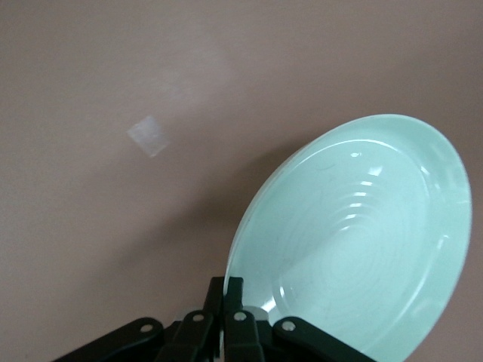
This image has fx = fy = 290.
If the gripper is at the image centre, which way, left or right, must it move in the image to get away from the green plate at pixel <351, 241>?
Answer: Left.
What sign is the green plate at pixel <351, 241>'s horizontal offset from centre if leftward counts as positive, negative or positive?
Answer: Negative.
